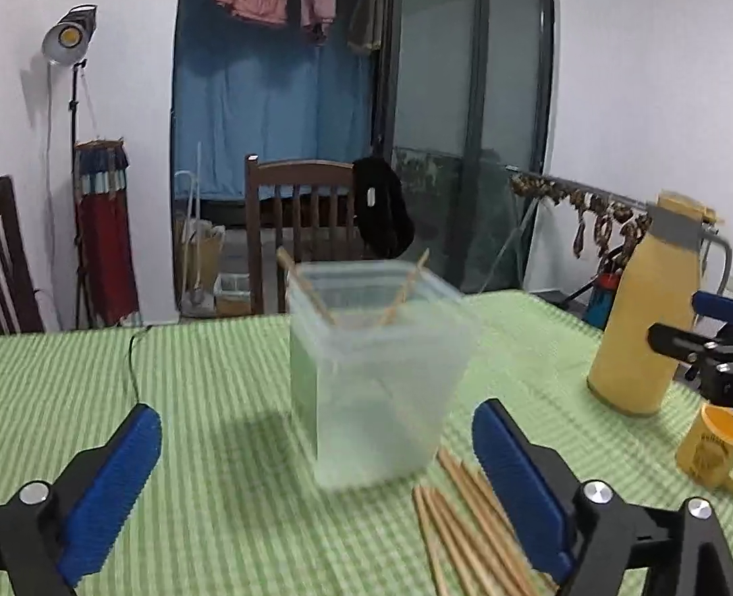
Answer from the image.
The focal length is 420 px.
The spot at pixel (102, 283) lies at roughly 141.5 cm from the camera.
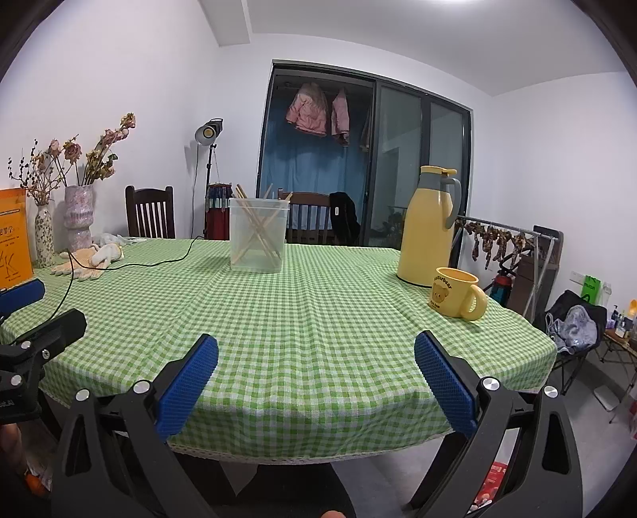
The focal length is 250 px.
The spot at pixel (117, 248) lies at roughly 53.5 cm from the camera.
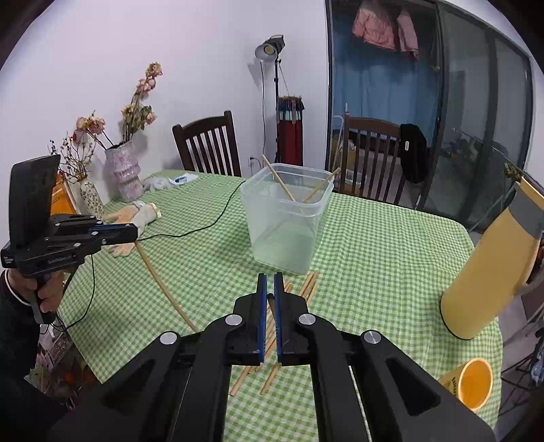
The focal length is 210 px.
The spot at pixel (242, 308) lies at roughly 9.0 cm from the camera.
